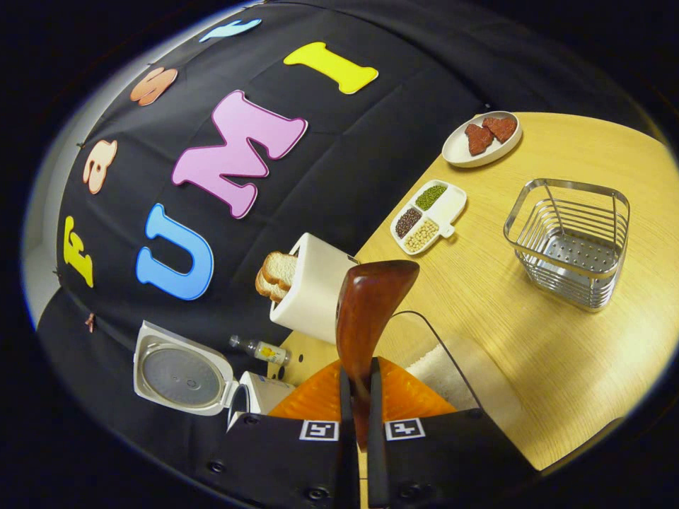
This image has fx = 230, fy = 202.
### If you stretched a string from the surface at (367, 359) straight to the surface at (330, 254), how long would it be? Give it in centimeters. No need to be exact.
38 cm.

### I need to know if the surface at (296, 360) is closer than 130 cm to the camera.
Yes.

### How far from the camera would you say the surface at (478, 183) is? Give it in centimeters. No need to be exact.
33 cm.

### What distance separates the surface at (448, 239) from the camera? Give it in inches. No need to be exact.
13 in.

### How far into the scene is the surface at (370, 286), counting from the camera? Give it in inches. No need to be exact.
4 in.

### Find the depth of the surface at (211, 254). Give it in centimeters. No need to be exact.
67 cm.

